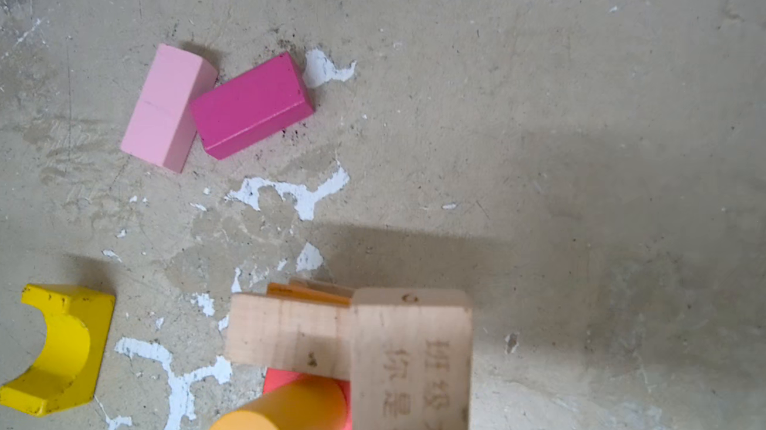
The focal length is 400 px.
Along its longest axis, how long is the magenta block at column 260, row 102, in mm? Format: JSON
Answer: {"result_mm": 61}
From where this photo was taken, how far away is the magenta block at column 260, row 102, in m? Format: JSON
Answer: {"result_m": 0.207}
